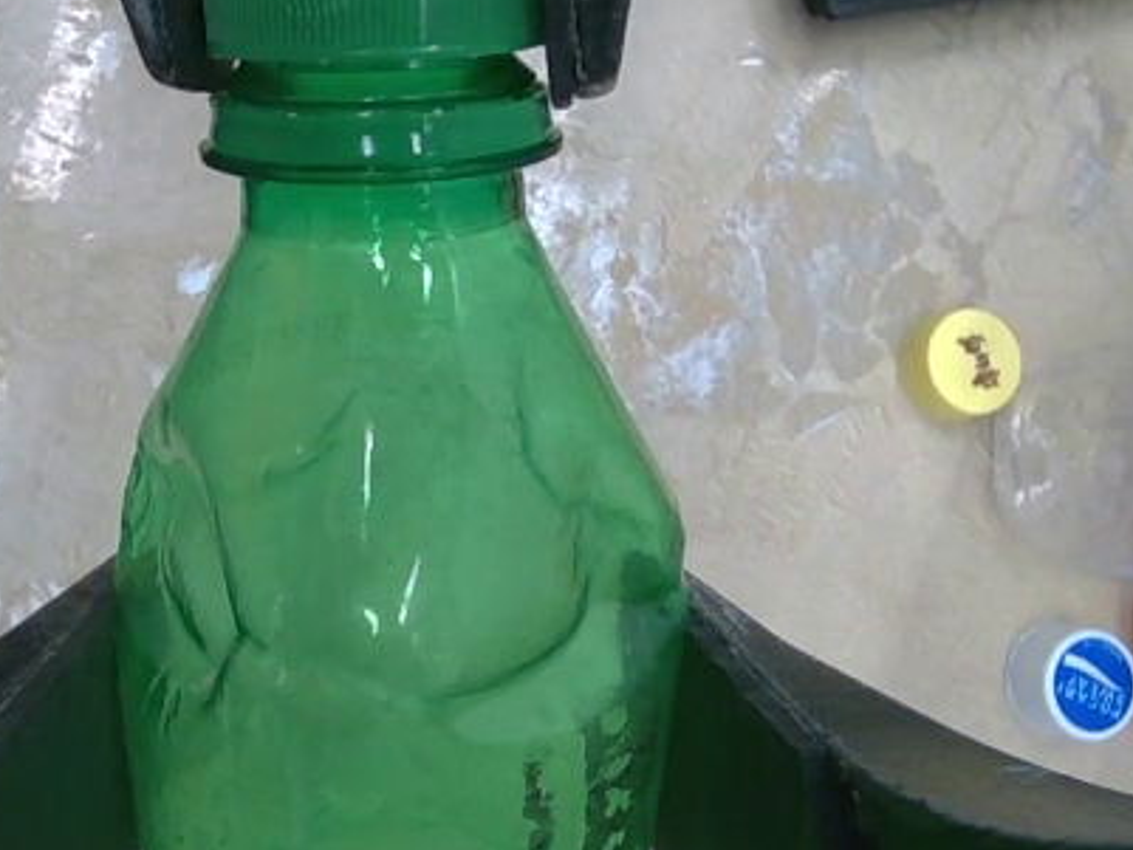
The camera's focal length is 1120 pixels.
If this image had been mistakenly mirrored left-to-right, on which side of the green bottle at (402, 549) would the white cap at (1075, 676) appear, right or left?
=> Left.
Calling sorted(objects, key=lambda o: o.y) on pixel coordinates with y pointing down, which is last, the yellow cap at (962, 360) or the white cap at (1075, 676)?
=> The white cap.
Measuring how far the yellow cap at (962, 360) is from the green bottle at (402, 549), with the tape's end hooked on the yellow cap at (962, 360), which way does the tape run across the photo: left or right?
=> Left.
